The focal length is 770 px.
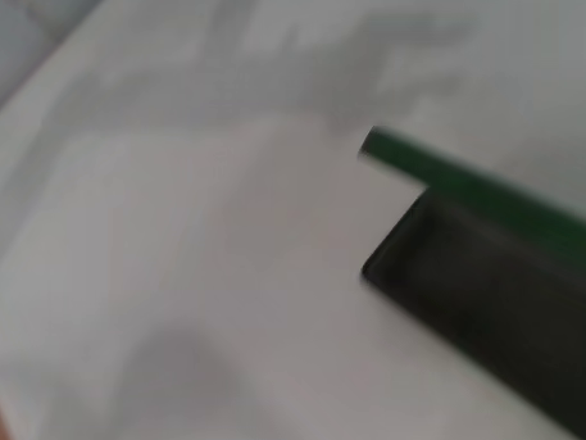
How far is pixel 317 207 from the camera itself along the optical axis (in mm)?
488

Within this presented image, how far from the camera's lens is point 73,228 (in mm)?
612

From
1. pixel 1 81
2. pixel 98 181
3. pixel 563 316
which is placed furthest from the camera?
pixel 1 81

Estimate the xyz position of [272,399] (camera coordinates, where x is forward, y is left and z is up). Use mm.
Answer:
(429, 11, -98)

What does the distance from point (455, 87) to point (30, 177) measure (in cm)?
39.3

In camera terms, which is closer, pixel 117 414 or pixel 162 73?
pixel 117 414

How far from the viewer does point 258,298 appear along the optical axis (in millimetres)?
474

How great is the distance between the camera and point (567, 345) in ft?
1.165

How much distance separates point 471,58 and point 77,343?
12.73 inches

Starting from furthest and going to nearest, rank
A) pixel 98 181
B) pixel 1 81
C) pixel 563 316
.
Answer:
pixel 1 81, pixel 98 181, pixel 563 316

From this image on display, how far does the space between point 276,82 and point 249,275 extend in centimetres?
16.6

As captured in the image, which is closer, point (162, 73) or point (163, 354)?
point (163, 354)

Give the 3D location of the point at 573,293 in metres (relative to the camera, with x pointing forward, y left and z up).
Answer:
(0.367, -0.131, -0.034)

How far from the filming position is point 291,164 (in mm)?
521

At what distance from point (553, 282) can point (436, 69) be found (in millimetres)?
181

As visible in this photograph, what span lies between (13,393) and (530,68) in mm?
403

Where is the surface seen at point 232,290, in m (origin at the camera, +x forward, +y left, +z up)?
(0.487, 0.038, -0.044)

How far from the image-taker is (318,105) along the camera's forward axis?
0.540m

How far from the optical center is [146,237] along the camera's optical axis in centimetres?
55.9

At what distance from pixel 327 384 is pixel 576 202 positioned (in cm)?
16.0

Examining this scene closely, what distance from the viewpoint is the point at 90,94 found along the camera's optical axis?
0.715 m

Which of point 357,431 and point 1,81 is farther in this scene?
point 1,81

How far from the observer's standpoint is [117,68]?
2.346ft
